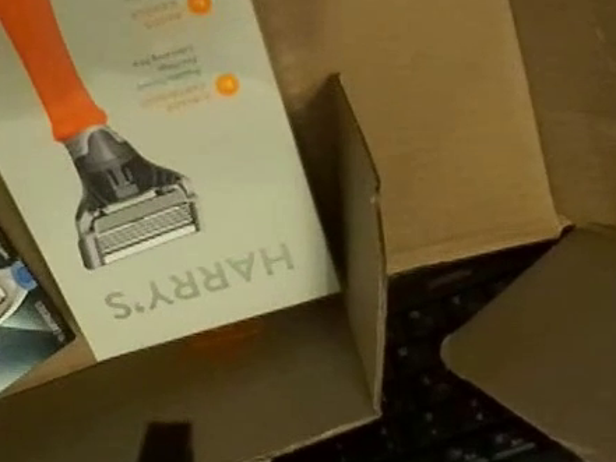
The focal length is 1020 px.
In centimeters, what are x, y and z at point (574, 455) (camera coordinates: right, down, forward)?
(10.2, 8.6, 38.8)

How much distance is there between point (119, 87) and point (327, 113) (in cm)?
8.9

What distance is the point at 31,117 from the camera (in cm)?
38.4

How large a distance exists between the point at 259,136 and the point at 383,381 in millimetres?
118

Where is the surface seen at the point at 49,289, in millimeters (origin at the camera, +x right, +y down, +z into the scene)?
(-114, 26, 447)

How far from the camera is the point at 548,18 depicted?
396 millimetres

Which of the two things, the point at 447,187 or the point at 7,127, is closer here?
the point at 7,127

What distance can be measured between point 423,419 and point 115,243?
5.67 inches

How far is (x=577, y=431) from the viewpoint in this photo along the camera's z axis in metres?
0.38

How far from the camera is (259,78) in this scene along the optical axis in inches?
15.24

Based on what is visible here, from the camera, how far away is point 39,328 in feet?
1.45

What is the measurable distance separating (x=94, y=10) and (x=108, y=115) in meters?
0.04

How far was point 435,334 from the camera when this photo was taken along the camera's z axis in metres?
0.45

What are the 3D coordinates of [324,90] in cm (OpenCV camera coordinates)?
(0.6, -5.6, 42.1)

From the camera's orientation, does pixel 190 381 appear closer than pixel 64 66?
No

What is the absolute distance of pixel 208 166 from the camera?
0.40 meters

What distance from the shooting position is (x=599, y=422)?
0.38 metres

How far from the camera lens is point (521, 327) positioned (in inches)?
16.80

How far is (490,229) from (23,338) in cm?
21.1

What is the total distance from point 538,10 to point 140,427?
9.06 inches
